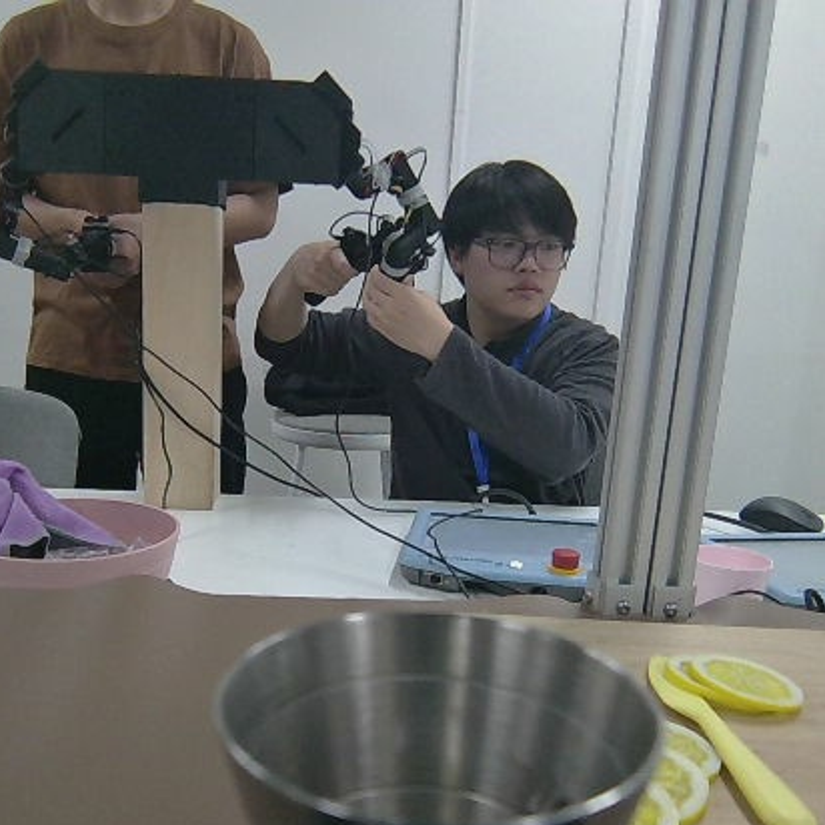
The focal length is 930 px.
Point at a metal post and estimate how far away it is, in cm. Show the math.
Pixel: (715, 41)
Opposite edges: (627, 300), (730, 314)
Span in pixels = √((730 − 627)² + (314 − 300)²) = 104 px
Real span ≈ 6.5 cm
Depth = focal length × real span / span in pixels = 930 × 6.5 / 104 = 58.1 cm
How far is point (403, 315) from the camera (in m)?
1.191
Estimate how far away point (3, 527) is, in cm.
76.7
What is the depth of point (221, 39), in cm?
173.2
